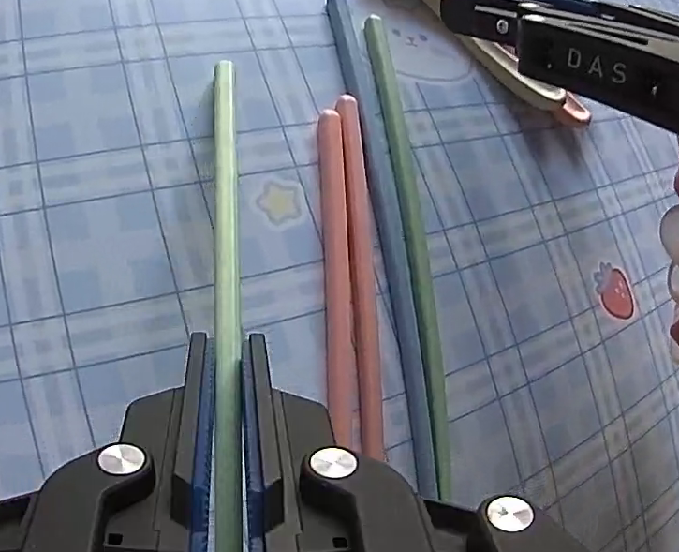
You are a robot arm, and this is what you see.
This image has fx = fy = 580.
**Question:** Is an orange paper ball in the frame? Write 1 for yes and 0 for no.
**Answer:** 0

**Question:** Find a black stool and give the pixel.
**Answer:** I'd need a view that shows the black stool, and this one doesn't.

**Question:** the depth at the green chopstick seen at <225, 197> in inches? Tell me briefly.
**Answer:** 6.0 in or so.

**Question:** Say the depth of pixel <152, 103>. Report lengths in inches. Tell me briefly.
**Answer:** Estimated at 7.1 in.

